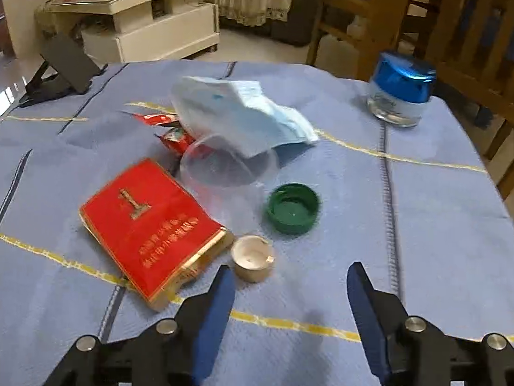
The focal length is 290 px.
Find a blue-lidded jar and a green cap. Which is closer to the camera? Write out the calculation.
Blue-lidded jar: pixel (402, 83), depth ≈ 23.8 cm
Green cap: pixel (293, 205), depth ≈ 18.3 cm
Depths: 18.3 < 23.8
Closer to the camera: green cap
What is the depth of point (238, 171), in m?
0.204
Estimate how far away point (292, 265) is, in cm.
16.3
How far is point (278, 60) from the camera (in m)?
1.344
